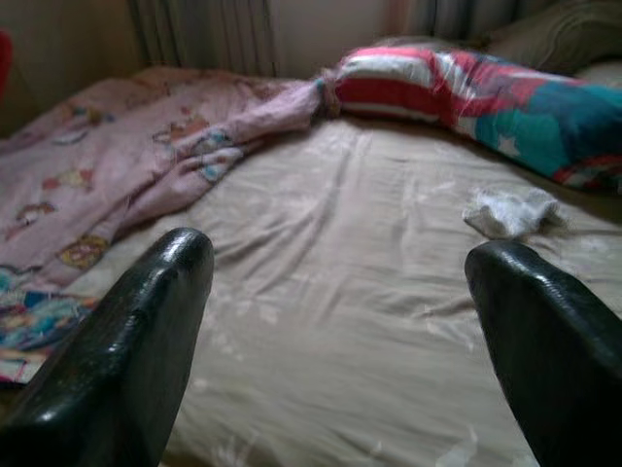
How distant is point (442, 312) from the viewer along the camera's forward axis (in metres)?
0.57

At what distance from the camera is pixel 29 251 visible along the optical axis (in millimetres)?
652

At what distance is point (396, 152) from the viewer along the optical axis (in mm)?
1002

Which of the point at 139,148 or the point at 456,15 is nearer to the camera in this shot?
the point at 139,148

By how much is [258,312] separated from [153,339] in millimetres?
535

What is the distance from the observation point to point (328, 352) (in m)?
0.52

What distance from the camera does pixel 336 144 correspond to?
105.9 cm

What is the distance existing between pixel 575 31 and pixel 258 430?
1.19 metres

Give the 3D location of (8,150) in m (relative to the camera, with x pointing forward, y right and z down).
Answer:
(0.977, -0.772, -0.214)

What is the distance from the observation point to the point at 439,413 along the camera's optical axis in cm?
44.9

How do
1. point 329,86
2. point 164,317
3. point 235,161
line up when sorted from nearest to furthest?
point 164,317, point 235,161, point 329,86

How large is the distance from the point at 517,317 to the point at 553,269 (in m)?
0.01

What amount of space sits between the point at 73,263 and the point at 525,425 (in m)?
0.74

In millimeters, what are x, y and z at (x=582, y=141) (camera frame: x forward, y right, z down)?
(752, 537, -183)

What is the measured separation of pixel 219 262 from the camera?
0.69m

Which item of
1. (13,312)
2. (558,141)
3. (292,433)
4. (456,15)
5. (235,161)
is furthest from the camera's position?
(456,15)

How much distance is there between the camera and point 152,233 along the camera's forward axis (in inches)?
29.62

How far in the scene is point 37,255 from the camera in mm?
649

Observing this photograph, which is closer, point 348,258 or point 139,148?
point 348,258

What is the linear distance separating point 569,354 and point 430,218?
0.74m

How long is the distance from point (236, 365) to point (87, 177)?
0.65m

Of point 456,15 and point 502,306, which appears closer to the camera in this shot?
point 502,306

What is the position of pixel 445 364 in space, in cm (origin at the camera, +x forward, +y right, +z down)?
(50.3, 17.6, 17.1)
